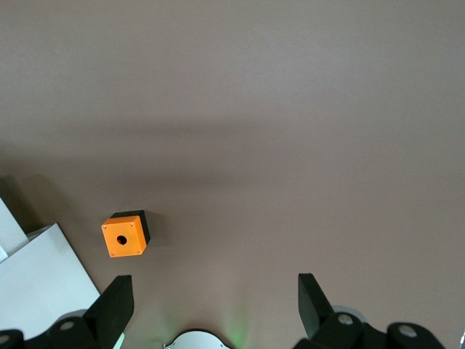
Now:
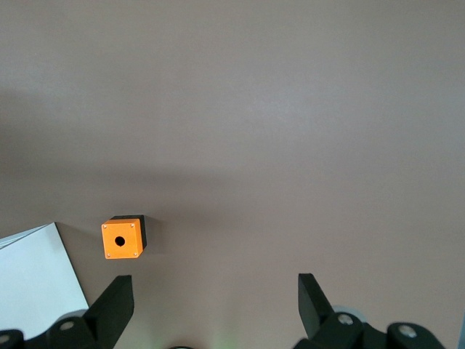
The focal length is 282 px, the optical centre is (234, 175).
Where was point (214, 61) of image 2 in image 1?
[201, 40]
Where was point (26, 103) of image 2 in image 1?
[7, 103]
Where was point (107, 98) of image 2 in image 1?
[90, 91]
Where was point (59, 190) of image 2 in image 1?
[56, 190]
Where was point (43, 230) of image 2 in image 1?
[46, 233]
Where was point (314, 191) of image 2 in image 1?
[320, 175]
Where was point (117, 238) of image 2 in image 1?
[118, 237]
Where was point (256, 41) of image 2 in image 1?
[246, 12]
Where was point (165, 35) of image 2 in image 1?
[143, 14]
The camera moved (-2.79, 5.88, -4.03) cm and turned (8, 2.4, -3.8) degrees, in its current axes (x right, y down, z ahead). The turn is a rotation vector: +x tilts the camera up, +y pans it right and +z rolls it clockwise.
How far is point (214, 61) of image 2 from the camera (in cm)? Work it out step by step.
Match in image 1: (201, 40)
Lens distortion: small
With the camera's turn undone = (201, 40) rotated by (-8, -2.4, 3.8) degrees = (198, 83)
Disparity in y = 83 - 61 = 22 px
Pixels from centre = 83 - 175 = -92 px
Depth = (focal length * move down - pixels from centre * move ahead) / disparity = (282 * 5.88 - (-92) * (-4.03)) / 22 = (1658.16 - 370.76) / 22 = 1287.4 / 22 = 58.5 cm
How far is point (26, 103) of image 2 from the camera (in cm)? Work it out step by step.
Match in image 1: (7, 103)
Lens distortion: small
With the camera's turn undone = (7, 103) rotated by (-8, -2.4, 3.8) degrees = (-2, 127)
Disparity in x = -2 - 26 = -28 px
Pixels from centre = -2 - 234 = -236 px
Depth = (focal length * move right - pixels from centre * move ahead) / disparity = (282 * (-2.79) - (-236) * (-4.03)) / (-28) = (-786.78 - 951.08) / (-28) = -1737.86 / (-28) = 62.1 cm
